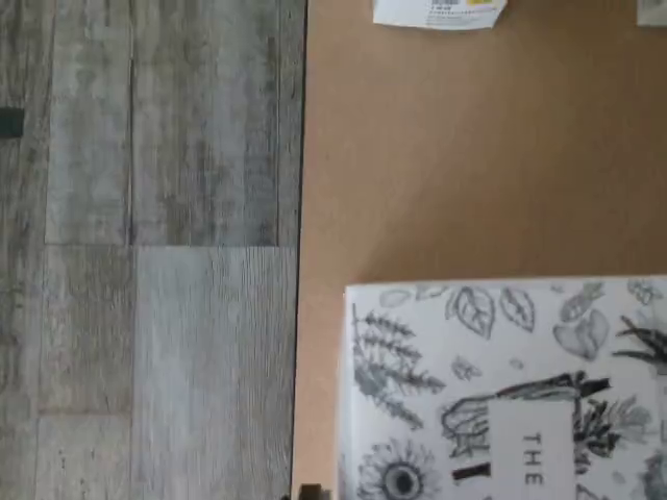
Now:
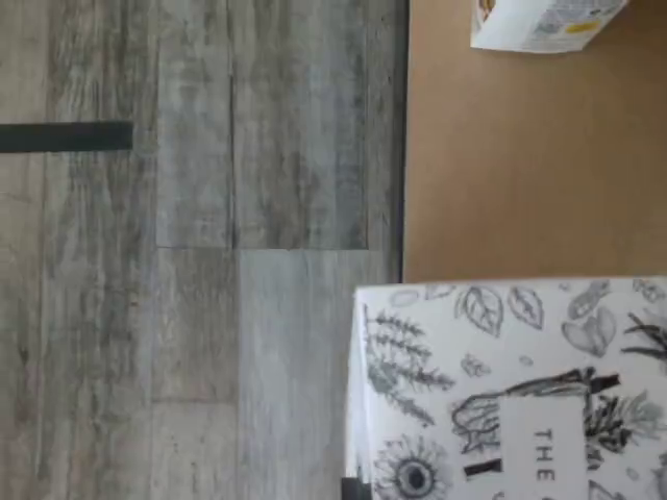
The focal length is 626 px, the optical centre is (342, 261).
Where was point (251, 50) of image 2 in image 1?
[154, 31]
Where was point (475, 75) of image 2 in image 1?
[378, 53]
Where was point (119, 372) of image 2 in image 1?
[3, 380]
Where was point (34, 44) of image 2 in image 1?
out of view
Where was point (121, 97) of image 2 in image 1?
[12, 81]
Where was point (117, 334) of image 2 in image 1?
[2, 339]
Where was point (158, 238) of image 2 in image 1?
[49, 232]
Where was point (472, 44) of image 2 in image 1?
[374, 19]
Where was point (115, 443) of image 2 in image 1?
out of view
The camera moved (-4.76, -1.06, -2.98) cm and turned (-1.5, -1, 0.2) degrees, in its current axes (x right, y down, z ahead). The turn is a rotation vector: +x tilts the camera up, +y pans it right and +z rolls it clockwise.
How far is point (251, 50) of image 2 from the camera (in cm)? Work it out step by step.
Match in image 1: (154, 31)
Lens distortion: small
With the camera's turn undone = (154, 31) rotated by (1.5, 1, -0.2) degrees = (163, 14)
Parallax in x = 163 - 251 = -88 px
Pixels from centre = 163 - 342 = -179 px
Depth = (focal length * move right - pixels from centre * move ahead) / parallax = (626 * (-4.76) - (-179) * (-2.98)) / (-88) = (-2979.76 - 533.42) / (-88) = -3513.18 / (-88) = 39.9 cm
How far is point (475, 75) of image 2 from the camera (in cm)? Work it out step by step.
Match in image 1: (378, 53)
Lens distortion: small
With the camera's turn undone = (378, 53) rotated by (1.5, 1, -0.2) degrees = (389, 34)
Parallax in x = 389 - 475 = -86 px
Pixels from centre = 389 - 342 = 47 px
Depth = (focal length * move right - pixels from centre * move ahead) / parallax = (626 * (-4.76) - 47 * (-2.98)) / (-86) = (-2979.76 - (-140.06)) / (-86) = -2839.7 / (-86) = 33.0 cm
